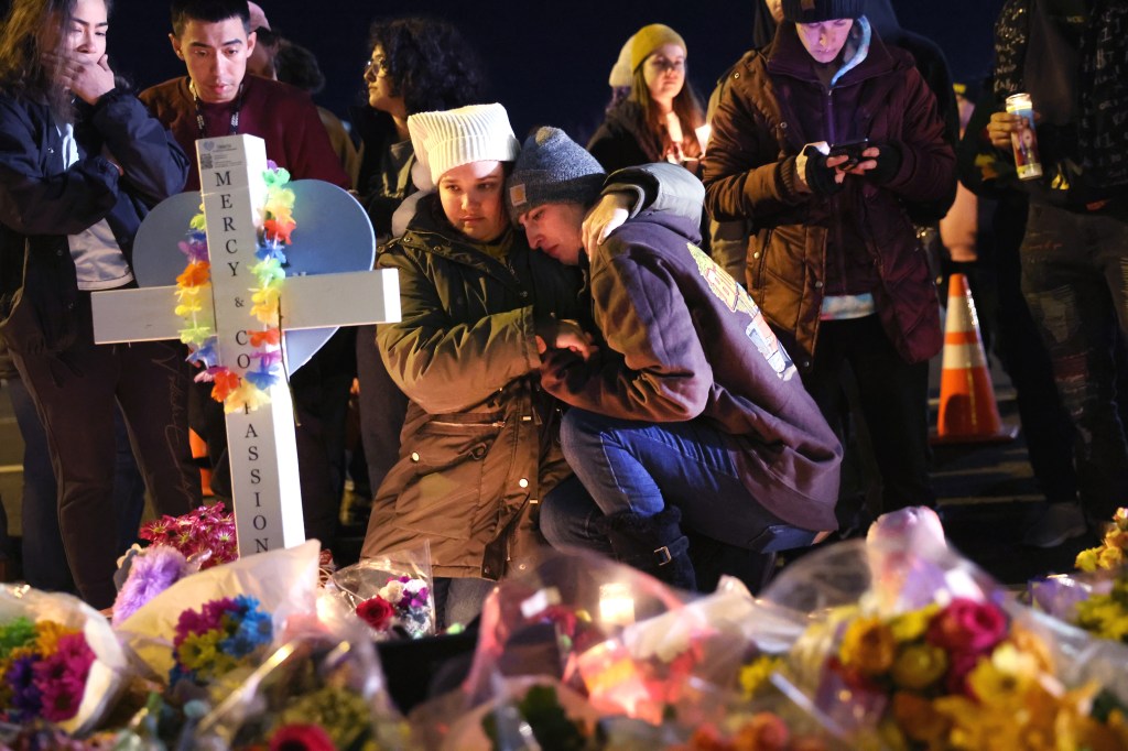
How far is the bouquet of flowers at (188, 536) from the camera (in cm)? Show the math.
Endpoints: (141, 544), (234, 518)
Real size ≈ 20.8 cm
Apparent size = √((234 - 141)² + (544 - 518)²) = 97 px
Focal length ≈ 1280 px
Distance from the camera = focal length · real size / apparent size = 1280 · 20.8 / 97 = 274.5 cm
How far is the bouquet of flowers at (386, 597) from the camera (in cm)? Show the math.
Endpoints: (324, 588), (433, 588)
Real size ≈ 22.2 cm
Apparent size = 433 - 324 = 109 px
Distance from the camera = focal length · real size / apparent size = 1280 · 22.2 / 109 = 260.7 cm
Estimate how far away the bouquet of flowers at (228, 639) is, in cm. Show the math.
Endpoints: (172, 655), (272, 618)
Real size ≈ 14.4 cm
Apparent size = √((272 - 172)² + (655 - 618)²) = 107 px
Distance from the camera = focal length · real size / apparent size = 1280 · 14.4 / 107 = 172.3 cm
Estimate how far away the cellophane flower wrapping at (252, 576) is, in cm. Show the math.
Endpoints: (115, 631), (319, 562)
Real size ≈ 31.9 cm
Apparent size = √((319 - 115)² + (631 - 562)²) = 215 px
Distance from the camera = focal length · real size / apparent size = 1280 · 31.9 / 215 = 189.9 cm
